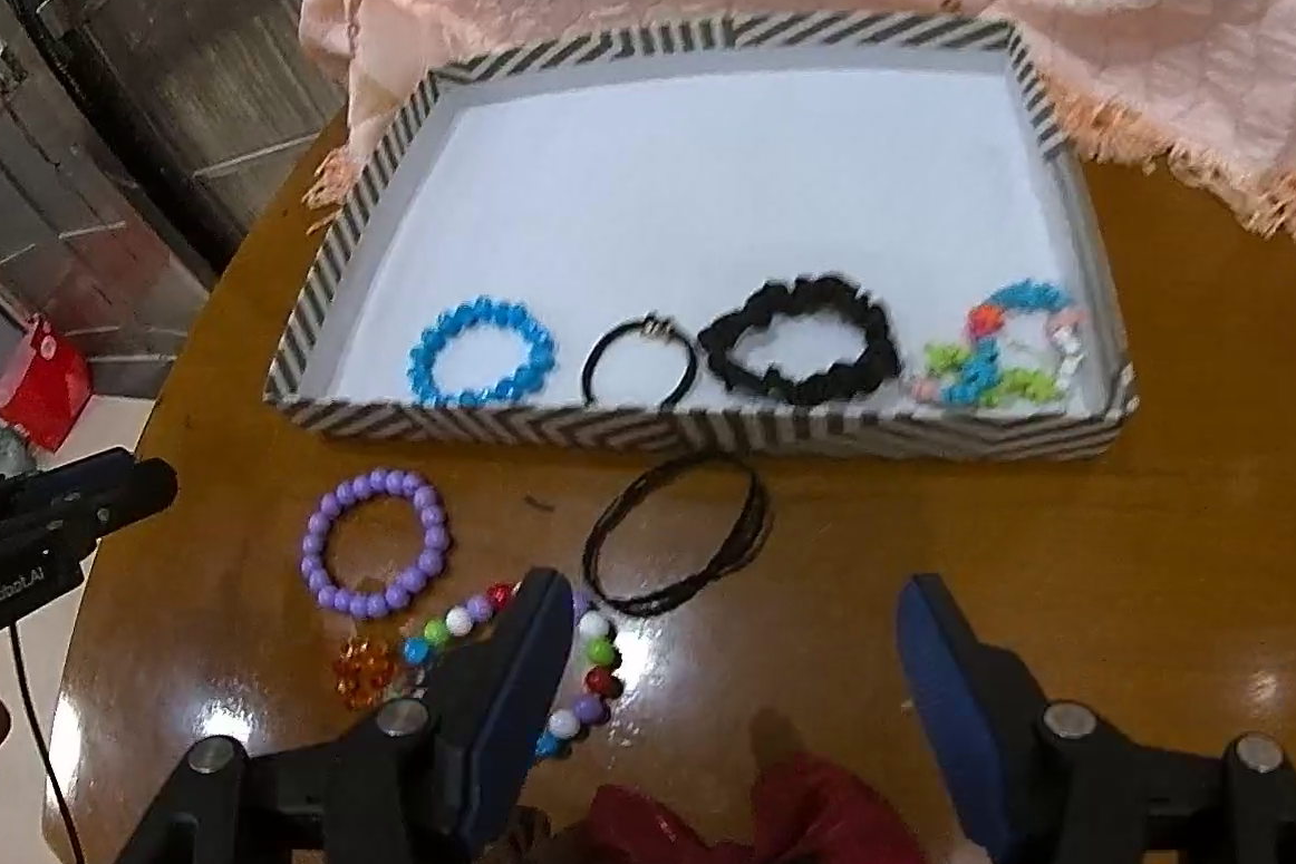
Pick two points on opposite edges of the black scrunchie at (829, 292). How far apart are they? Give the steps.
Real size ≈ 6.8 cm
Edges: (705, 358), (891, 327)
Size in the image = √((891 − 705)² + (358 − 327)²) = 189 px
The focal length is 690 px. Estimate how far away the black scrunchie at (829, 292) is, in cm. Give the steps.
Distance from the camera = focal length × real size / size in the image = 690 × 6.8 / 189 = 24.8 cm
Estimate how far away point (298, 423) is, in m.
0.258
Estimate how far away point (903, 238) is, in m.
0.272
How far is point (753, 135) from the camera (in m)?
0.315
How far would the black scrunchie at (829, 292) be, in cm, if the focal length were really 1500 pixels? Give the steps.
Distance from the camera = focal length × real size / size in the image = 1500 × 6.8 / 189 = 54.0 cm
